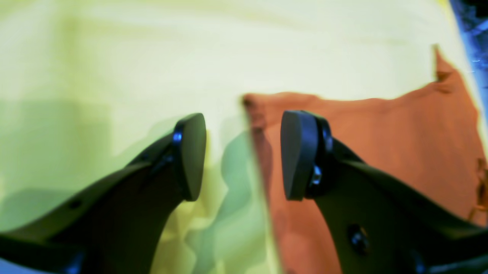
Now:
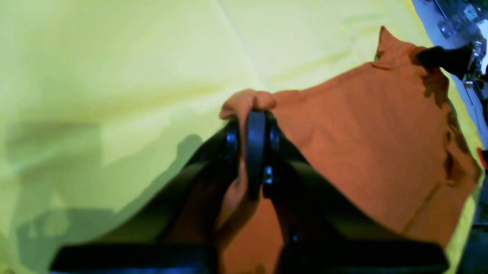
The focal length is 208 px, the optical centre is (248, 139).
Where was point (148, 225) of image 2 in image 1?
on the gripper
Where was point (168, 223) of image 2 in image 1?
on the gripper
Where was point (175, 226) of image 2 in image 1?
on the gripper
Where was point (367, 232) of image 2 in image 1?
on the gripper
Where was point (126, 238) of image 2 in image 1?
on the gripper
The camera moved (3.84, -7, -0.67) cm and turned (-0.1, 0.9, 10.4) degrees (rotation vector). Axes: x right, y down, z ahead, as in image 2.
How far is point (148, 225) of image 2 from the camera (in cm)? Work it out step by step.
Match in image 1: it moves with the camera, so can't triangulate
Estimated depth ≈ 5.4 cm
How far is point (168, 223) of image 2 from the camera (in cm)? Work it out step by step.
Match in image 1: it moves with the camera, so can't triangulate
Estimated depth ≈ 5.5 cm
